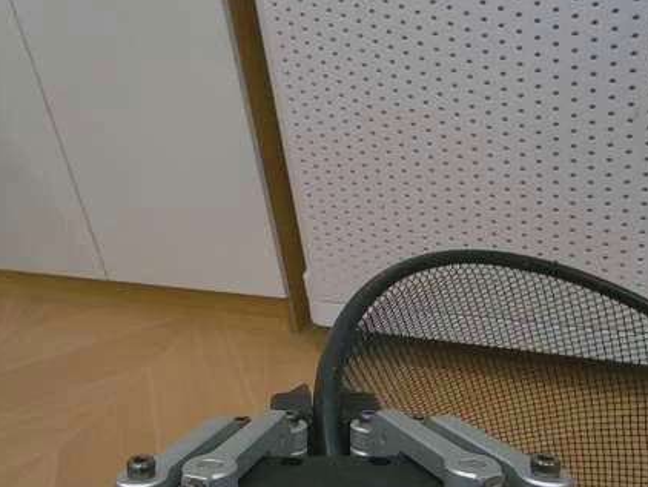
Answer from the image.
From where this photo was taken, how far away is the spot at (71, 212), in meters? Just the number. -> 1.084
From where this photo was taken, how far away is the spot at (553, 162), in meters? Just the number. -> 0.662
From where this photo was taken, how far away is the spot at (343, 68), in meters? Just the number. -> 0.715
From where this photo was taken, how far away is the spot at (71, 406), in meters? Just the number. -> 0.911
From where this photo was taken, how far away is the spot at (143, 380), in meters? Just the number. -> 0.944
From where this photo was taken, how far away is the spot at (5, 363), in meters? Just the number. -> 1.062
